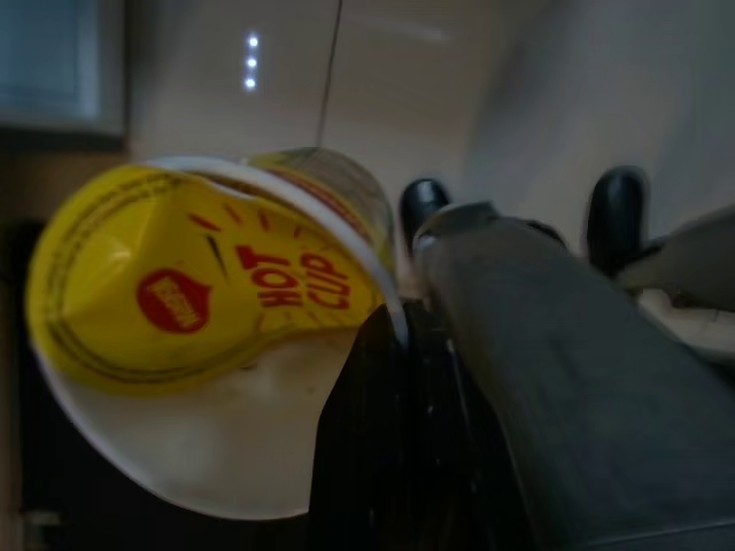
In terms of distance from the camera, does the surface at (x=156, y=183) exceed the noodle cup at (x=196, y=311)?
nope
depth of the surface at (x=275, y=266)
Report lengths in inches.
5.2 inches
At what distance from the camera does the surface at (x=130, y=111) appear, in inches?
24.8 inches
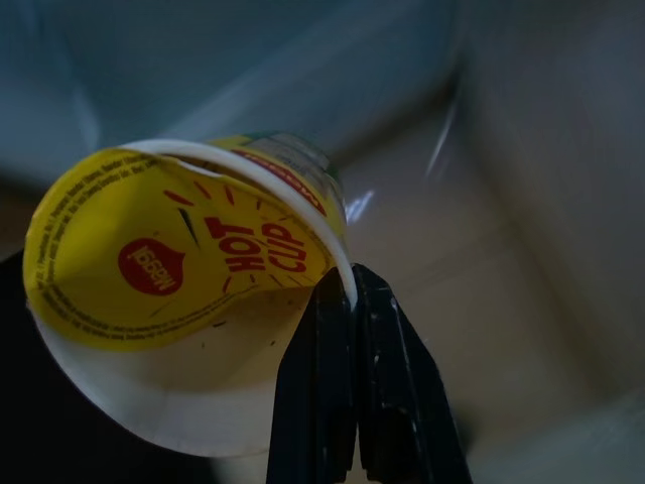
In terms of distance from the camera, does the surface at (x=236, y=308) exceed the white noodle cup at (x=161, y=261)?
yep
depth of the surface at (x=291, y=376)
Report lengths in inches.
2.8 inches
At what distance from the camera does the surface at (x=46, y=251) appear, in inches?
3.6 inches
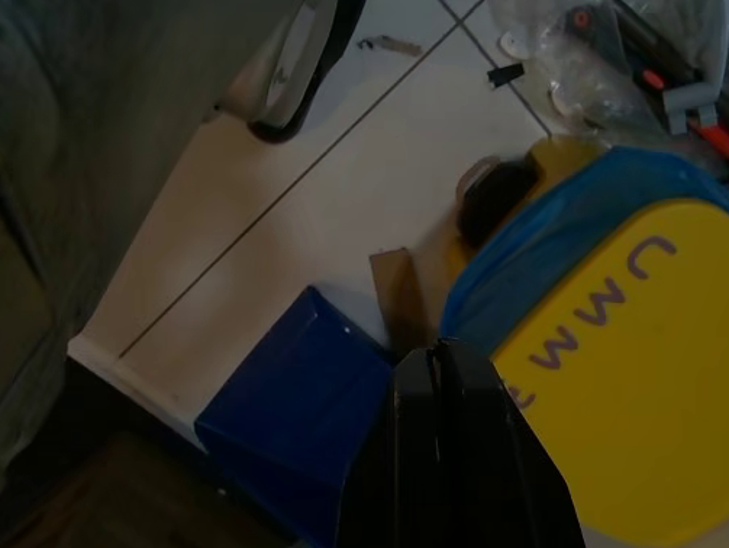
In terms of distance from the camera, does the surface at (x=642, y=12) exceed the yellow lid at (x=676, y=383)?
yep
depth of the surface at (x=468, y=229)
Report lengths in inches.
25.7 inches
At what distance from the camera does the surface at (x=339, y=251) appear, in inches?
27.7 inches
